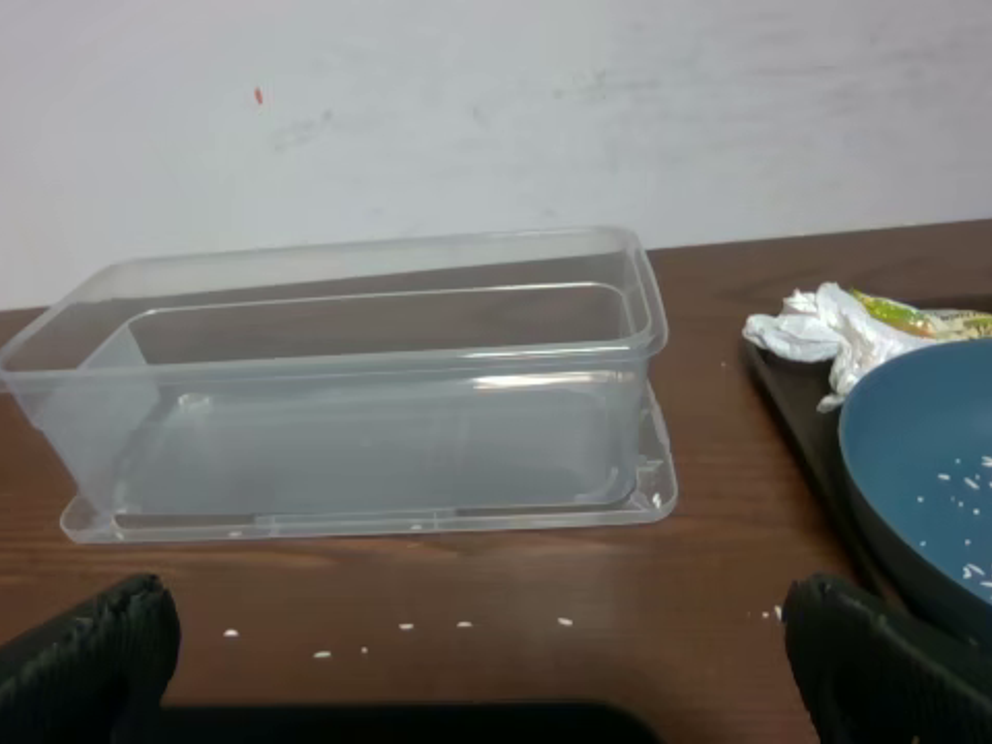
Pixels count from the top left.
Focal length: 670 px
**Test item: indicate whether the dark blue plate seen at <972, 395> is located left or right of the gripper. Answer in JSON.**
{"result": "right"}

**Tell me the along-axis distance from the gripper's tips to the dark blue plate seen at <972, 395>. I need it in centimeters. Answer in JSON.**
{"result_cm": 22.6}

